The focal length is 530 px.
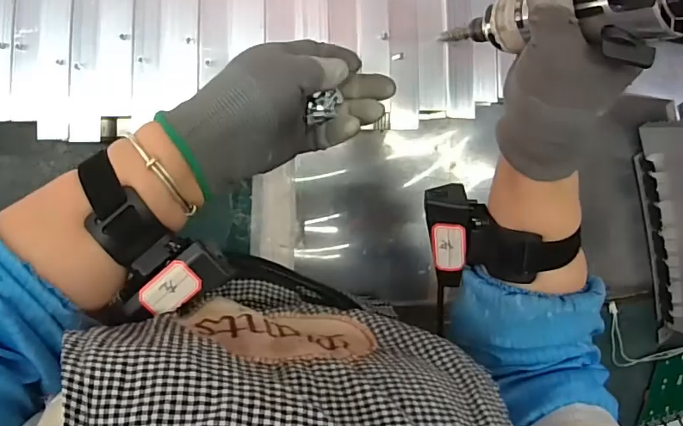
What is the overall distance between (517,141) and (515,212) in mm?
47

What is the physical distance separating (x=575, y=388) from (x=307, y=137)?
247 mm

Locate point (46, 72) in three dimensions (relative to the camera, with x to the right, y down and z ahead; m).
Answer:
(-0.219, -0.103, 0.342)

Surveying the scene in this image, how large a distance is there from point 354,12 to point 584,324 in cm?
28.7

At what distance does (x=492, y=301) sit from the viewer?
34.2cm

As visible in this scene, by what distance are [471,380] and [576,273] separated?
0.409 feet

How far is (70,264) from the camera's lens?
26.7 cm

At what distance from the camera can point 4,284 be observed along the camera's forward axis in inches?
9.34

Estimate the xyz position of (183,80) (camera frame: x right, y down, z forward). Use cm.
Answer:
(-11.5, -9.7, 36.9)

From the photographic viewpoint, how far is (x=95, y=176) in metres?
0.278

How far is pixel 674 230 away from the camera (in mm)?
574

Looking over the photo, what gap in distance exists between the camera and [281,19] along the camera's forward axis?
37.8cm

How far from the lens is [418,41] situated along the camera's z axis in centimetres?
40.6

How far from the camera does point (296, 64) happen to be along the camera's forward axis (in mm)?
318

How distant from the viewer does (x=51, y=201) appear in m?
0.268

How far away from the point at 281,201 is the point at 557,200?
0.267 metres

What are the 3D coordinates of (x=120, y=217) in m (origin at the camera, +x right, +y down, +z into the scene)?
(-0.122, 0.004, 0.277)
